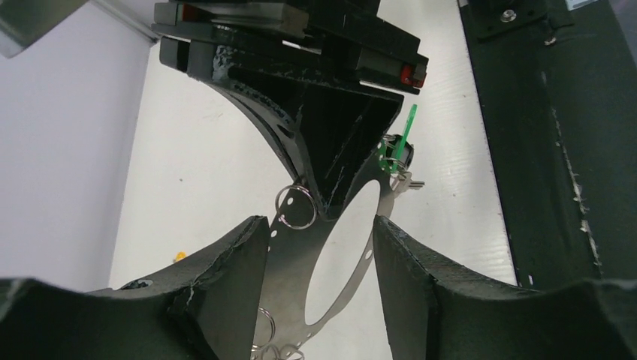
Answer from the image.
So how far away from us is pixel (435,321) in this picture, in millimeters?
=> about 66 mm
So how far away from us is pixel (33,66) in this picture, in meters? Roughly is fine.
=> about 0.60 m
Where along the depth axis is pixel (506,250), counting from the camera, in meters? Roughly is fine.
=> about 0.31 m
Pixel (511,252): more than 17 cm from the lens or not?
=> yes
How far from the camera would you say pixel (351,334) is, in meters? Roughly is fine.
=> about 0.37 m
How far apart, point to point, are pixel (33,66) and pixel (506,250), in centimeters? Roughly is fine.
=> about 82 cm
